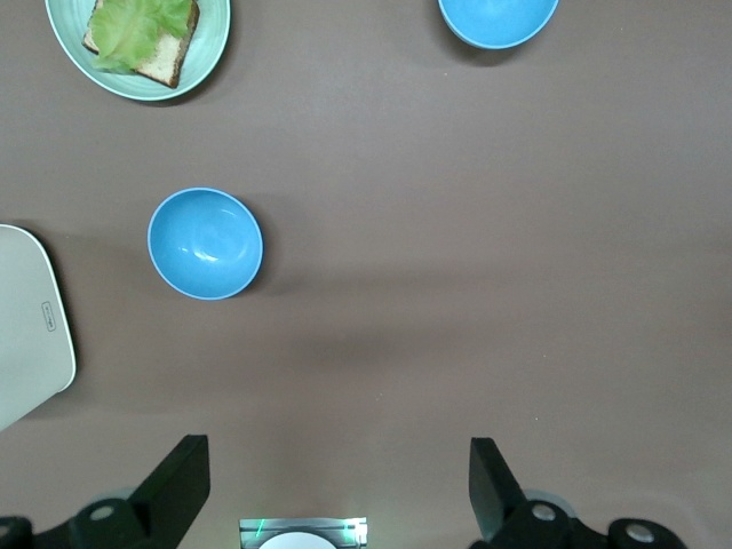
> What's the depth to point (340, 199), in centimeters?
56.9 cm
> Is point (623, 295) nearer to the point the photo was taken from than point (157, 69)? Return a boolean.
false
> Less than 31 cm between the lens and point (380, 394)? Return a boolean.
false
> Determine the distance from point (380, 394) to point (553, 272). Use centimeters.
29.3 cm
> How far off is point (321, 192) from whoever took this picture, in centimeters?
56.6 cm
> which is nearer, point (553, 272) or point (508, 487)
point (508, 487)
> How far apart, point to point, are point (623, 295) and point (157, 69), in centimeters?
66.0 cm
